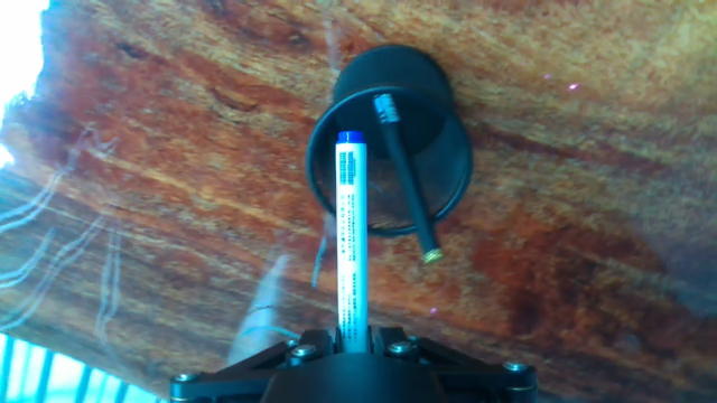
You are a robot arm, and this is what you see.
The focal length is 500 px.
Give me the range from the camera to the point at column 541, row 334. (in meters) Roughly is fine. 0.45 m
How far does the point at column 508, row 122 lie from the point of view of this shot, in meters? Roughly is fine. 0.35 m
Can you tell how far the point at column 495, row 216 is from the camera, in meters? Roughly is fine. 0.39 m
Next: the point at column 325, row 124 or the point at column 164, row 378, which is closer to the camera? the point at column 325, row 124
Would you say the point at column 673, row 190 sits under 0.17 m away from the camera? (Y/N) N
Say how far the point at column 673, row 190 is from the point at column 508, row 122. (in meters) Roughly is fine. 0.13 m
What distance separates the point at column 210, row 311 from the camera, in meters? Roughly is fine. 0.46 m
Measure the straight-line distance from the point at column 541, row 334 to the point at column 164, row 378. (in meters) Roughly is fine. 0.37 m
